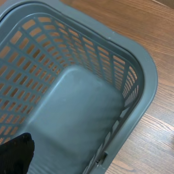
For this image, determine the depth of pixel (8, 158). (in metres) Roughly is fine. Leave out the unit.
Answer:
0.08
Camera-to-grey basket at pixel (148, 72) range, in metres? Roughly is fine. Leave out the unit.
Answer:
0.21
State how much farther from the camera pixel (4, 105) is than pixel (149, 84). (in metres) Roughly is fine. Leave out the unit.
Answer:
0.21
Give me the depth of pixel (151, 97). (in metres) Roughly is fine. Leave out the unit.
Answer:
0.21
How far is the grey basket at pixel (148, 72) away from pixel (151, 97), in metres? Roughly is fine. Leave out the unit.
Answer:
0.04
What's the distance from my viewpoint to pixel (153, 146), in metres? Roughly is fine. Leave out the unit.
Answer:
0.44
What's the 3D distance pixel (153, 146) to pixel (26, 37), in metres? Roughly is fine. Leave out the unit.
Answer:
0.44
